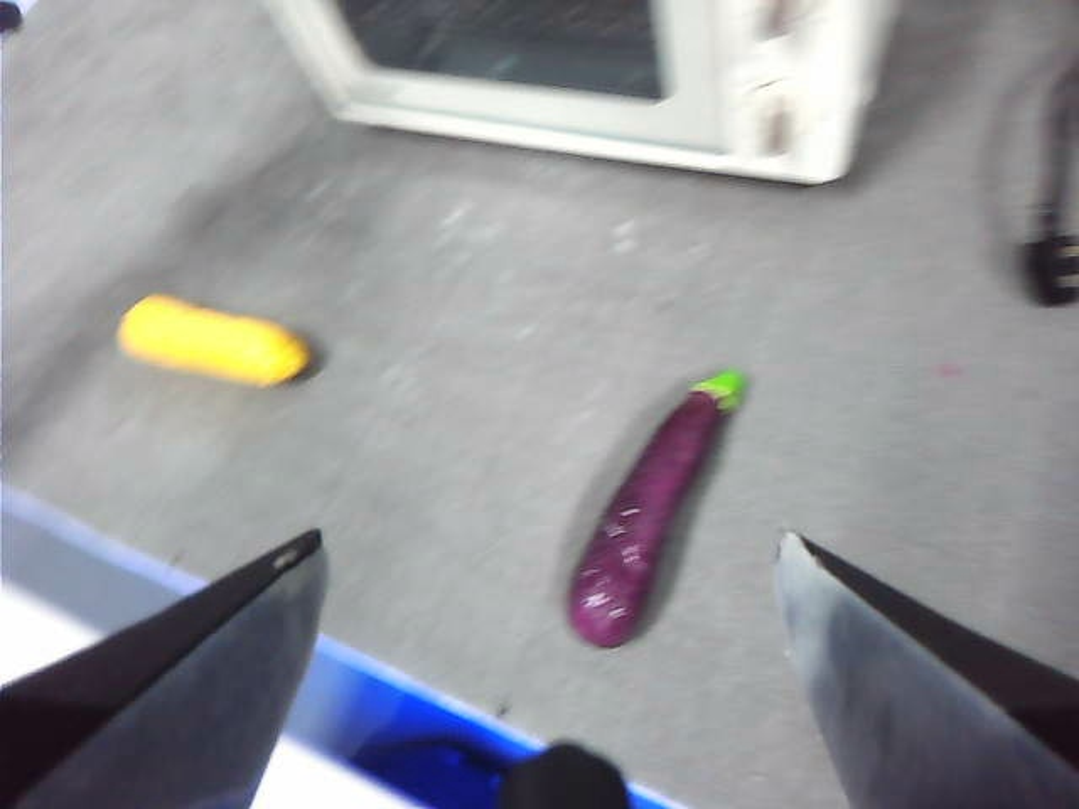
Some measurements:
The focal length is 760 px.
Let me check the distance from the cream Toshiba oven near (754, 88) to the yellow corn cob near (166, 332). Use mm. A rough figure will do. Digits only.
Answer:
382
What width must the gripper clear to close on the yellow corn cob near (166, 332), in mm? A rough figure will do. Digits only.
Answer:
41
